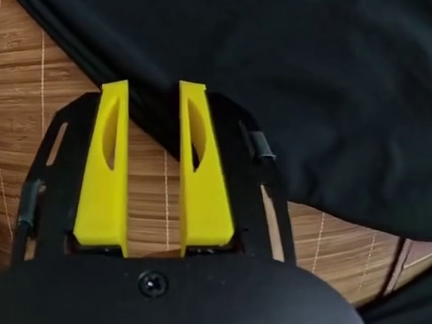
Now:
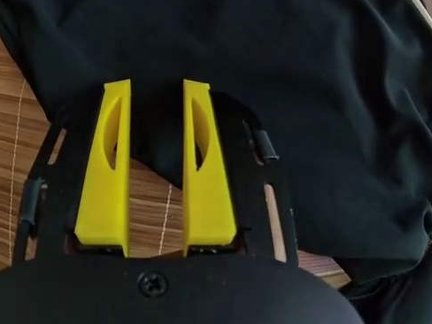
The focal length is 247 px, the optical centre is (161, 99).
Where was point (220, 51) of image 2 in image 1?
[356, 96]
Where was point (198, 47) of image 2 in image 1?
[338, 96]
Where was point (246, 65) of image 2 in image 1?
[377, 105]
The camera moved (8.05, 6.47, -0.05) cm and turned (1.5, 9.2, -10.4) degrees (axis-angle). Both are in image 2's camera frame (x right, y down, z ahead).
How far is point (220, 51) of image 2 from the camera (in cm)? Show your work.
In image 1: (356, 96)
Lens distortion: too large to triangulate
Depth by eye ≈ 18.5 cm
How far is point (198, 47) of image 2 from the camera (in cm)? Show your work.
In image 1: (338, 96)
Lens distortion: too large to triangulate
Depth by eye ≈ 18.6 cm
